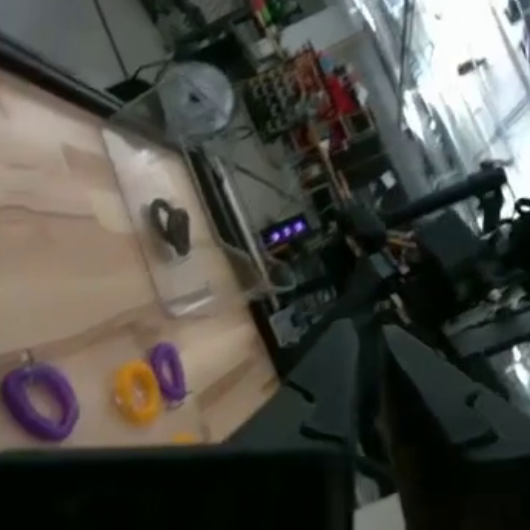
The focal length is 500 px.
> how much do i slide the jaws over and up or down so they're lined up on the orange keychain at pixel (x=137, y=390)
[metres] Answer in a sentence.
I'd say 0.187 meters to the left and 0.215 meters down.
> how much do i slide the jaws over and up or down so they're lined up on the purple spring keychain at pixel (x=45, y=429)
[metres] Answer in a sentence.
I'd say 0.196 meters to the left and 0.160 meters down.
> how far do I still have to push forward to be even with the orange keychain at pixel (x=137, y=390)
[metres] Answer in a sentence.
It's 0.289 meters.
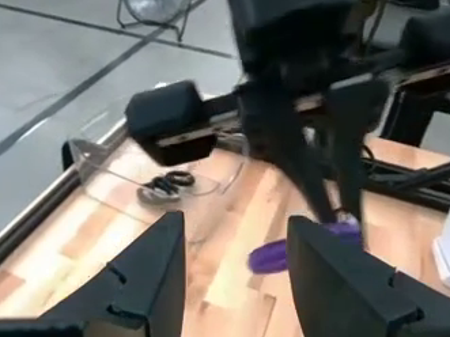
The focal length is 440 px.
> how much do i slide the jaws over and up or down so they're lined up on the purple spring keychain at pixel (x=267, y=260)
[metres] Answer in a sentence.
I'd say 0.020 meters to the right and 0.061 meters down.
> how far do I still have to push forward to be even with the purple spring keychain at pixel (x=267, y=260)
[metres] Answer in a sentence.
It's 0.081 meters.
